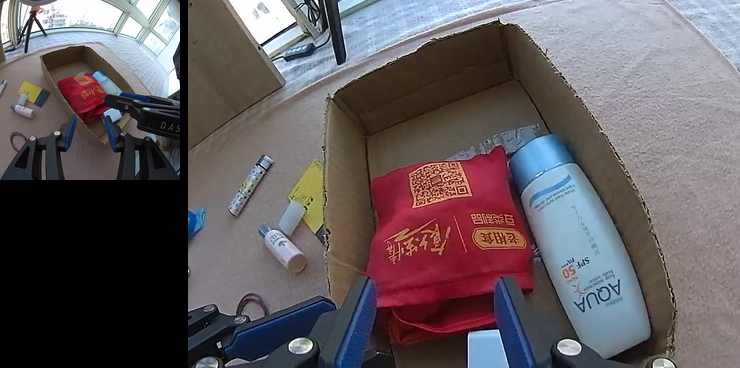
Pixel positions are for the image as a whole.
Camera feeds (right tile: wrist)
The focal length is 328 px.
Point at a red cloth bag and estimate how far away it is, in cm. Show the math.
Location: (449, 235)
Edge pixels: (366, 265), (526, 225)
Size in pixels = √((526 − 366)² + (265 − 225)²) = 165 px
Real size ≈ 9.9 cm
Distance from the camera = focal length × real size ÷ size in pixels = 328 × 9.9 ÷ 165 = 19.7 cm
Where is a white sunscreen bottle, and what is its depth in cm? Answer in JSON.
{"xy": [581, 257], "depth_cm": 16.2}
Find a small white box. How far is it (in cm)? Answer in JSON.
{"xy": [486, 357], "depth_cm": 16.1}
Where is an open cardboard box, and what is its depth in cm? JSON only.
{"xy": [432, 81], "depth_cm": 27.3}
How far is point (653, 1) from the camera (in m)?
0.272
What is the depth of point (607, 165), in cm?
16.3
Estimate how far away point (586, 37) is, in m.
0.280
